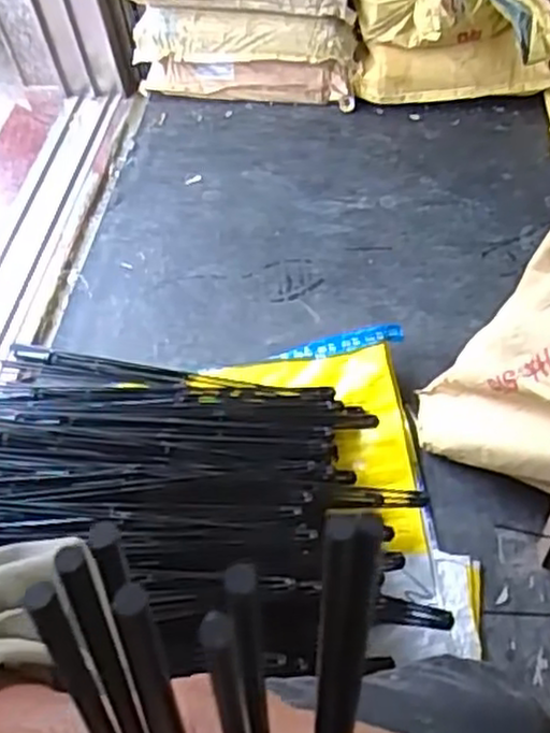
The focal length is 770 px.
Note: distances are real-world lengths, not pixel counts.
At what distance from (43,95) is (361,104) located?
32.63 inches

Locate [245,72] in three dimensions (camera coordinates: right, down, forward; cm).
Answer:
(-6.8, -66.1, 166.3)

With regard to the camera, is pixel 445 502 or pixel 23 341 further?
pixel 23 341

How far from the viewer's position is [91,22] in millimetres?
1725

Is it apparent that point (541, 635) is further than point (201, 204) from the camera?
No

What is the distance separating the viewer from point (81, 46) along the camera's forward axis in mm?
1791

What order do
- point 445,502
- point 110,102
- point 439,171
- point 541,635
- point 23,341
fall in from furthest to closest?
point 110,102
point 439,171
point 23,341
point 445,502
point 541,635

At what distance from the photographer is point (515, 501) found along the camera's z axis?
1116 millimetres

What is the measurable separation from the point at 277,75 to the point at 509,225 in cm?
62.2

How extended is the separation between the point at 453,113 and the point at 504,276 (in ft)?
1.624

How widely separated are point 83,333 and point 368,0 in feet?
2.843

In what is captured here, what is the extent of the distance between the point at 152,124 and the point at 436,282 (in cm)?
80.3

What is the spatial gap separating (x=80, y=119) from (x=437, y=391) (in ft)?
3.812

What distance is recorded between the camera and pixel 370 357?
121.6cm

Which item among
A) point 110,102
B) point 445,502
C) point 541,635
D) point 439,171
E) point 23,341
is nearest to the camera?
point 541,635

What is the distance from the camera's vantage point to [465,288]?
134.2cm

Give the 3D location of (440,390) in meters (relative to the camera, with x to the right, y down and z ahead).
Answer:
(0.249, 0.034, 1.157)

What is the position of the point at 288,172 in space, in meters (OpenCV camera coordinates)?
(0.028, -0.410, 1.584)

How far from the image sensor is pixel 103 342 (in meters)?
1.346

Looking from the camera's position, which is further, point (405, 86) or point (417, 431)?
point (405, 86)

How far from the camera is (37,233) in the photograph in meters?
1.936

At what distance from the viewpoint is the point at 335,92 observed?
1.658 m

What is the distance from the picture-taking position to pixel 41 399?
1233 millimetres
